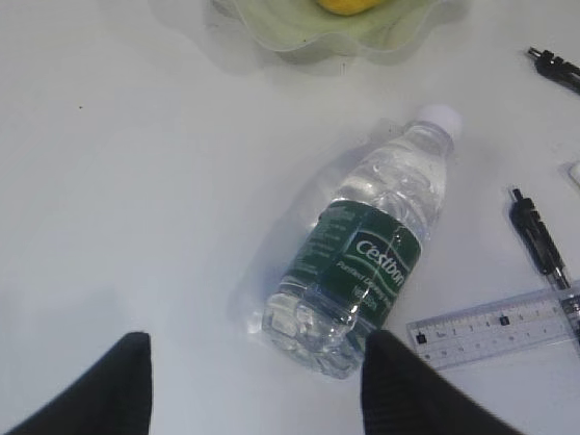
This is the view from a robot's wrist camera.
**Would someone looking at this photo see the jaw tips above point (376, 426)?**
Yes

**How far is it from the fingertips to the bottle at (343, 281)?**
14.9 cm

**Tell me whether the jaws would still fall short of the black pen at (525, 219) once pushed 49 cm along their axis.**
No

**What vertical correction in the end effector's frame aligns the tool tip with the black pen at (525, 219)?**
Down 3.8 cm

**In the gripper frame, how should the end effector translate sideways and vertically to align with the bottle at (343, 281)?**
Right 4.6 cm, then down 4.5 cm

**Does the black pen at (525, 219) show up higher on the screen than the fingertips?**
Yes

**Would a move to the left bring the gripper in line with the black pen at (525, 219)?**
No

